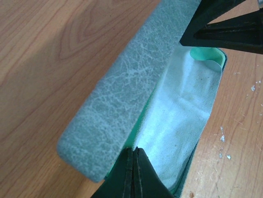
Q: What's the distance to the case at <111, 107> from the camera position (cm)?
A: 5
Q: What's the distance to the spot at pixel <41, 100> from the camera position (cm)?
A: 12
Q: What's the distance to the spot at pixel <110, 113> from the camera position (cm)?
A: 5
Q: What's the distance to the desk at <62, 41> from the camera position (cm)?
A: 15
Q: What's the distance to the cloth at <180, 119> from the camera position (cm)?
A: 14
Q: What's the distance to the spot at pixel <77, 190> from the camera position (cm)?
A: 11
